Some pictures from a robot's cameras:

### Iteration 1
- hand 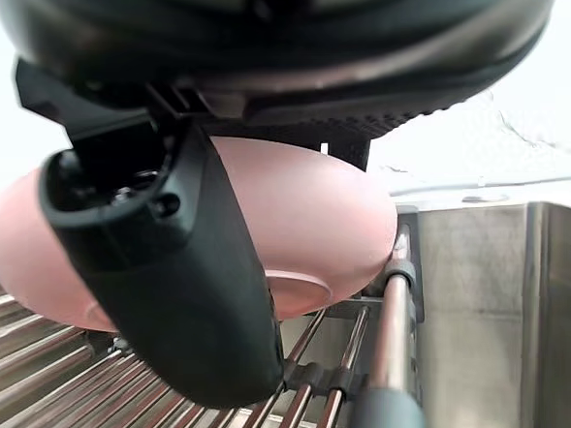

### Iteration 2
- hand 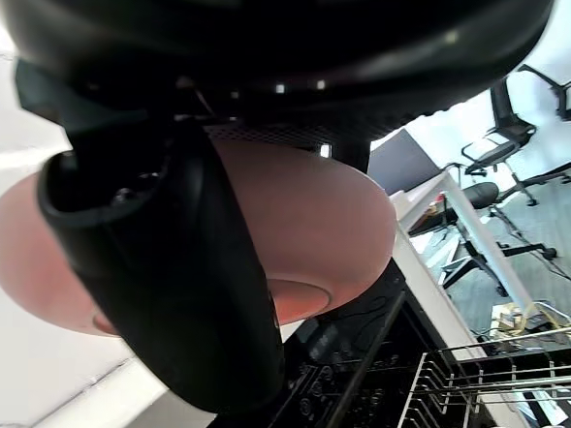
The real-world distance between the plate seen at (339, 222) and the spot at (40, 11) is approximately 3.2 in.
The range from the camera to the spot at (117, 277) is 1.9 in.
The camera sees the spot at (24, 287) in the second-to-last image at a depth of 3.7 in.
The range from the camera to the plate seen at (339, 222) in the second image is 3.7 in.
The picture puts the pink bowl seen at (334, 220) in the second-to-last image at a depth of 3.5 in.
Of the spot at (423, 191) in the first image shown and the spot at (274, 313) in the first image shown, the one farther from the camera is the spot at (423, 191) in the first image shown.
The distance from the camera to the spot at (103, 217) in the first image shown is 1.6 in.
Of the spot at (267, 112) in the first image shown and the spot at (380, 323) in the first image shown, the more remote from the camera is the spot at (380, 323) in the first image shown.
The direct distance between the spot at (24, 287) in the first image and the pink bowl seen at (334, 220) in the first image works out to 4.1 in.
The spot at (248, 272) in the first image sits 2.5 in from the camera.
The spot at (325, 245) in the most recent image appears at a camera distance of 3.6 in.
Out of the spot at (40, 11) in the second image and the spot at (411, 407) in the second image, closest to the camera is the spot at (40, 11) in the second image.
